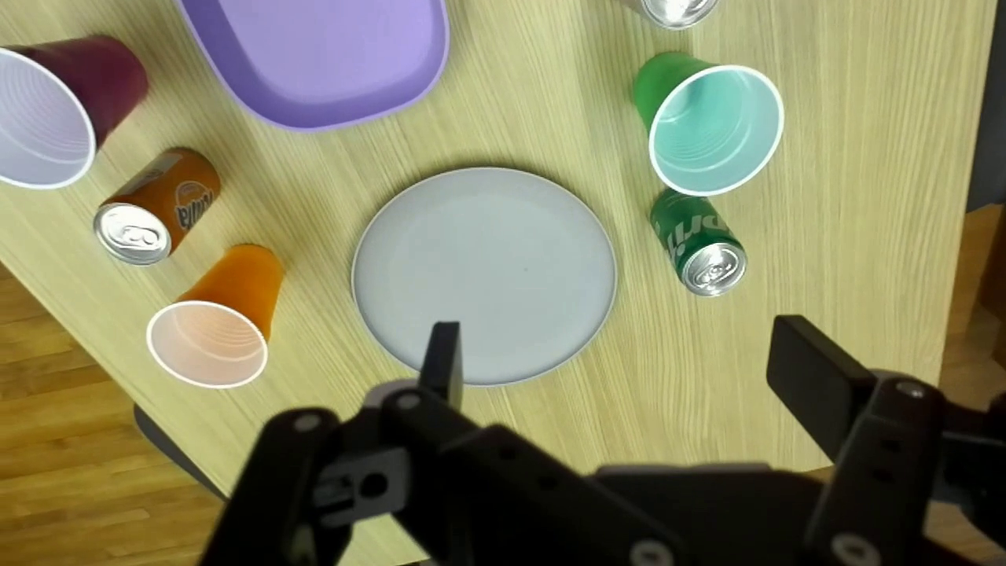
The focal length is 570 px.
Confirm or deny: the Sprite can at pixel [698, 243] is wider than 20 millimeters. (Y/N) Y.
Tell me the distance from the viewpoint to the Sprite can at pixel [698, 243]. ~46.4 centimeters.
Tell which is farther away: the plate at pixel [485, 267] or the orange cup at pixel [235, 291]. The plate.
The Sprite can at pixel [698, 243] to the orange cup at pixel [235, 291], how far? ~38.0 centimeters.
